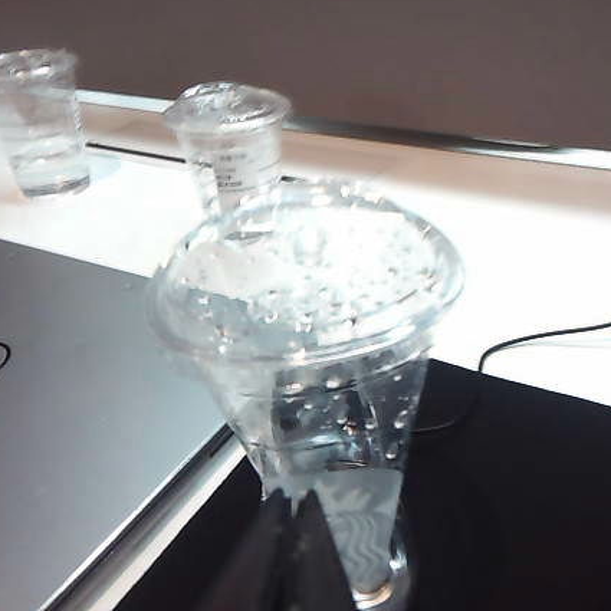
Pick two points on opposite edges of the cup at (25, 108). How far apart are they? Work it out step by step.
Physical size ≈ 13.7 cm
Edge pixels: (19, 50), (35, 198)
Size in the image = √((35 - 19)² + (198 - 50)²) = 149 px
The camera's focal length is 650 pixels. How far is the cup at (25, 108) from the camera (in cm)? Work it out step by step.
Depth = focal length × physical size / size in the image = 650 × 13.7 / 149 = 59.8 cm
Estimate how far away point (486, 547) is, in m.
0.27
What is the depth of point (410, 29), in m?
0.64
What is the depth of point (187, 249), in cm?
20.3
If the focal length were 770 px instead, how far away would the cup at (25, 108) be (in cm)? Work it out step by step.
Depth = focal length × physical size / size in the image = 770 × 13.7 / 149 = 70.8 cm
